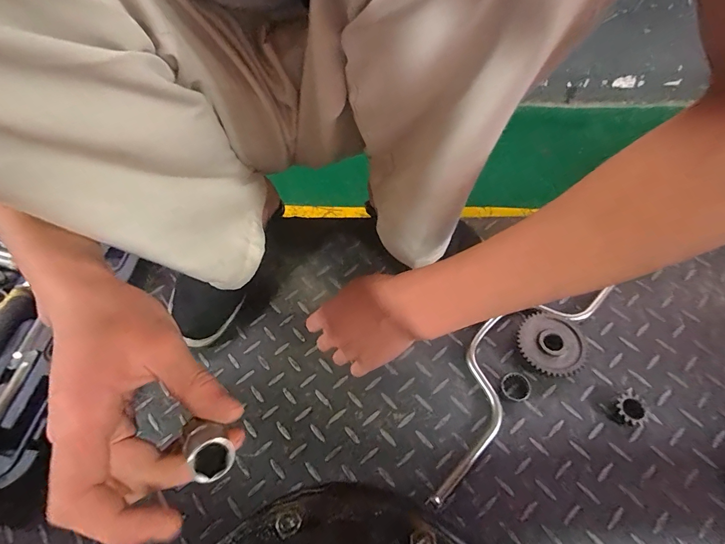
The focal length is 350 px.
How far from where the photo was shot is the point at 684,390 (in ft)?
1.269

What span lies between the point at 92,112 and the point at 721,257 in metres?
0.651

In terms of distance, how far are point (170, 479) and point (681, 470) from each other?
0.464 m

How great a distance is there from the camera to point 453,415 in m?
0.398

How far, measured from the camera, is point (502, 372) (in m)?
0.411

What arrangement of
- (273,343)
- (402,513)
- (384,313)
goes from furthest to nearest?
(273,343), (384,313), (402,513)

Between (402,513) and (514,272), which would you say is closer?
(402,513)

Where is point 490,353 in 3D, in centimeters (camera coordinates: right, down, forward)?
(15.3, 9.8, 42.5)

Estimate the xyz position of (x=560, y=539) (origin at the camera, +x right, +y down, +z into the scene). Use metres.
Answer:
(0.187, 0.254, 0.336)

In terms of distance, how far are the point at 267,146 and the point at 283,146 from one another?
0.019 m

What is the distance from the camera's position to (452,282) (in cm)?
26.1

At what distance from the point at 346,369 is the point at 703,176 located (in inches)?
14.28

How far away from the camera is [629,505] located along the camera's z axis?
0.347 meters

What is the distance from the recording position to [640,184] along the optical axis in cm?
18.7

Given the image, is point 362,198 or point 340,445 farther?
point 362,198

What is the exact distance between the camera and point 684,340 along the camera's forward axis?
408mm

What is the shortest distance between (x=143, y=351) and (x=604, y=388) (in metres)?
0.446

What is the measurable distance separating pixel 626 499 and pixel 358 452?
0.881 ft

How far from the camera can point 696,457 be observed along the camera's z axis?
0.360 m

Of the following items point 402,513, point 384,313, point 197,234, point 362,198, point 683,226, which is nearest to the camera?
point 683,226

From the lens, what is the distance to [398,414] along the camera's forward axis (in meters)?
0.405

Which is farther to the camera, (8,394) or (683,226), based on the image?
(8,394)

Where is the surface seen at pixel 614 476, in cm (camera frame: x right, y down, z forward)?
(25.4, 20.6, 35.8)
